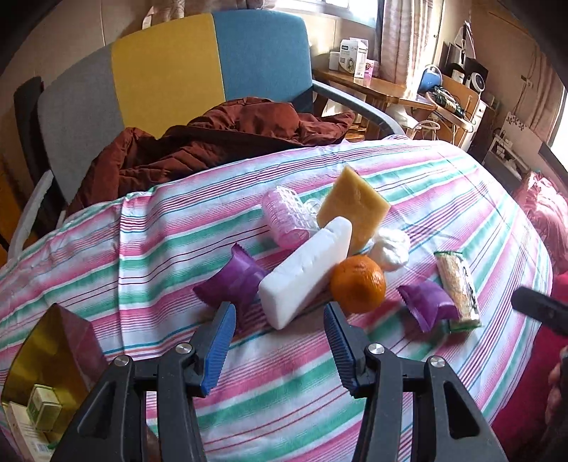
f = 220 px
**please estimate depth for pixel (340, 153)
A rough figure will do.**
Approx. 35cm

**Which one is deeper in the image, pixel (242, 319) or pixel (433, 113)?**
Pixel (433, 113)

**Could you estimate how far pixel (399, 228) is from the camera? A rough figure will do.**
Approx. 26cm

**At what distance from the camera does pixel (326, 352) appear? A rough figure will do.**
Approx. 17cm

**Guess how far pixel (295, 283) is from the lens. A rough figure will do.**
Approx. 15cm

**I'd like the distance from the camera to pixel (251, 317). A rough figure will do.**
Approx. 18cm

